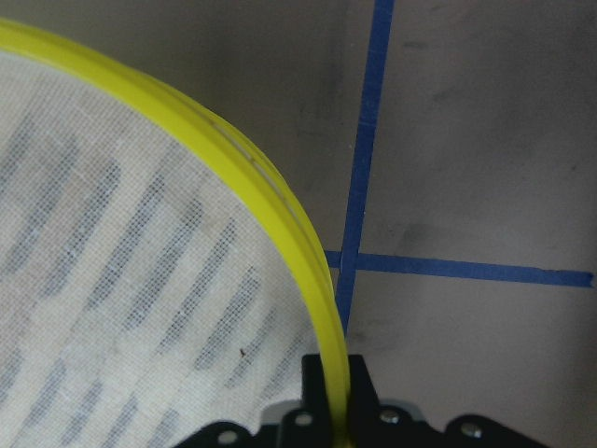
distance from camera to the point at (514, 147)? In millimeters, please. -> 239 millimeters.
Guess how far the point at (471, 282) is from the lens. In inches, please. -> 10.1 inches.
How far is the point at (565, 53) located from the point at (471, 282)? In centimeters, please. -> 13.5 centimeters.
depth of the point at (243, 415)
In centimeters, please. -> 17.4 centimeters.
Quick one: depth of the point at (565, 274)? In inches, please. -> 10.3 inches.
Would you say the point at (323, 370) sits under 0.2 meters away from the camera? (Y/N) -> Y.
